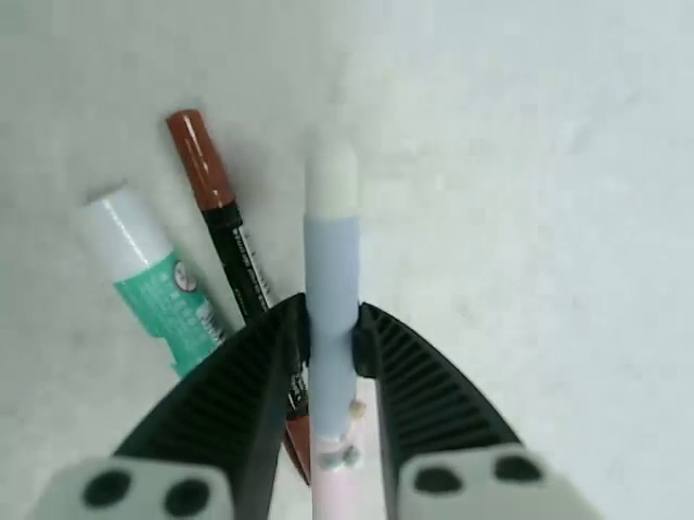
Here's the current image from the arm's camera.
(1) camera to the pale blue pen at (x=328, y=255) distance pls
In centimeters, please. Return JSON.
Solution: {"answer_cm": 12.3}
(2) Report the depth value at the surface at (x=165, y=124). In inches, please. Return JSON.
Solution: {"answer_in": 5.4}
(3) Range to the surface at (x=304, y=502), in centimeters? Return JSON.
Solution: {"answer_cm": 17.9}
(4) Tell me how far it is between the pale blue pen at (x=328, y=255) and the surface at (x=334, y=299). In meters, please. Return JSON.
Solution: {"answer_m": 0.012}
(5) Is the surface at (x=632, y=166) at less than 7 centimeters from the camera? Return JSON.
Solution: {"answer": false}
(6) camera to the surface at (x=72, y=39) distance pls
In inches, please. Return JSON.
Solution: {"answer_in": 4.9}
